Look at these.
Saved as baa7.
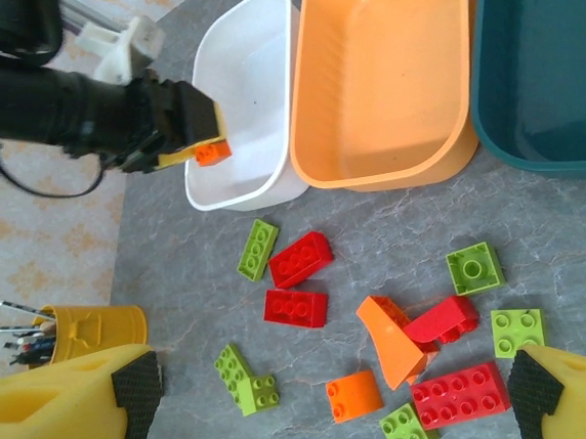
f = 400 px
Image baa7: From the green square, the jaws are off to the left as seen in the photo.
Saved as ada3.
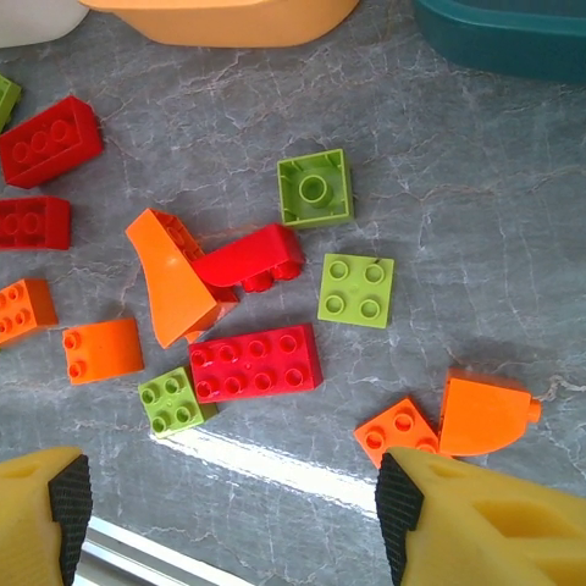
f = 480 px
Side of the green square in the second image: left.
